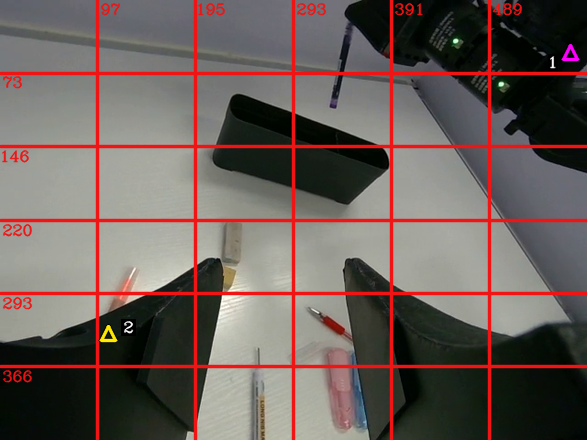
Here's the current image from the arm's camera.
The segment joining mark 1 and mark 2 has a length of 35 cm.
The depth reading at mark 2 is 7 cm.
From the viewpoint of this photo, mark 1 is 27 cm away.
